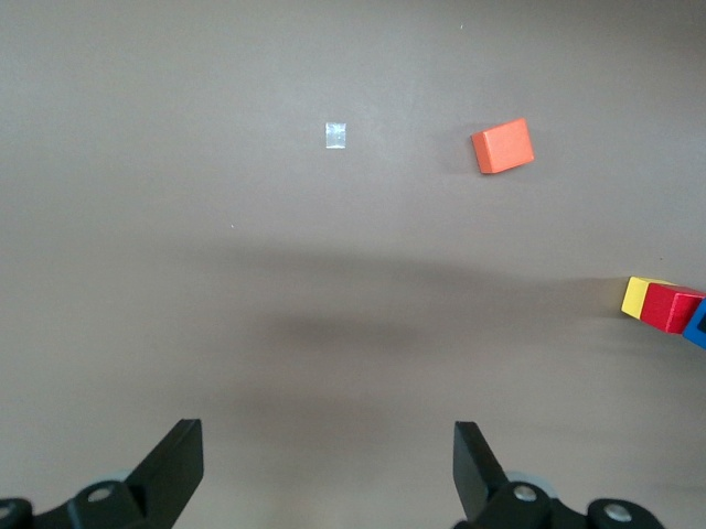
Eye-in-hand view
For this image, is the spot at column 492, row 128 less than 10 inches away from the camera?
No.

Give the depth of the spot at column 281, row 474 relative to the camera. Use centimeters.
61.9

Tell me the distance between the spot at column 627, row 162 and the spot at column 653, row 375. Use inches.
11.8

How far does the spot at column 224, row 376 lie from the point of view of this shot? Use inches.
23.0

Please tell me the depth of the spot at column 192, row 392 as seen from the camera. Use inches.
23.2

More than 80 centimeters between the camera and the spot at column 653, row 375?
No.

